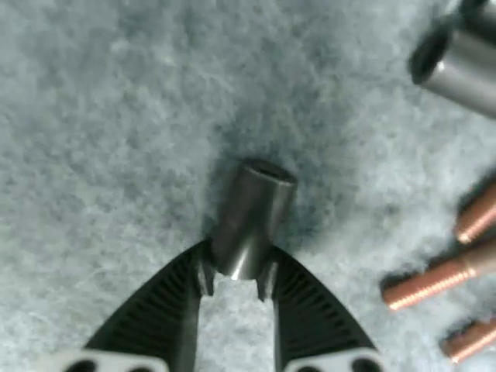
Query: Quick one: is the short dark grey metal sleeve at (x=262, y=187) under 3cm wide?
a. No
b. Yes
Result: b
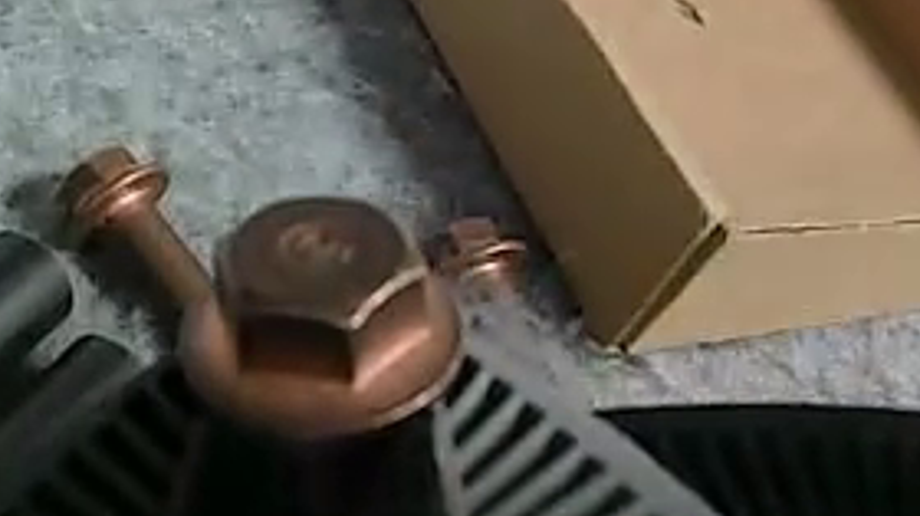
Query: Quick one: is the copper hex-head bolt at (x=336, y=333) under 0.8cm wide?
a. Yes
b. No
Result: b
